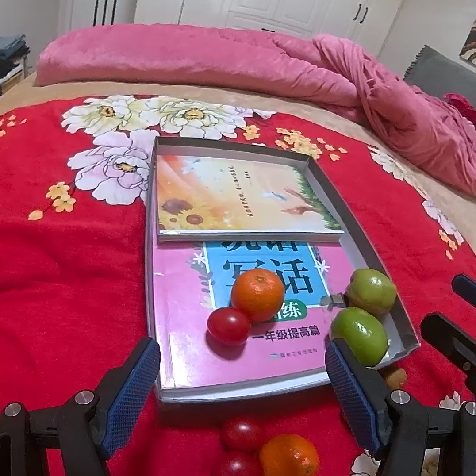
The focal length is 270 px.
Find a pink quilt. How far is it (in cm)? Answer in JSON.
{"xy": [328, 71], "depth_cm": 62.7}
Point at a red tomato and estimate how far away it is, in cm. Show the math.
Location: (227, 325)
Edge pixels: (207, 319), (249, 332)
Size in pixels = √((249 - 207)² + (332 - 319)²) = 44 px
True size ≈ 3.0 cm
Depth = focal length × true size / size in pixels = 270 × 3.0 / 44 = 18.4 cm
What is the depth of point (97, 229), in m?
0.217
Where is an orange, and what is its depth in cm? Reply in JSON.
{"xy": [289, 458], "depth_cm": 14.0}
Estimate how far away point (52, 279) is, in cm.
19.2
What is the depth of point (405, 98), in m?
0.496
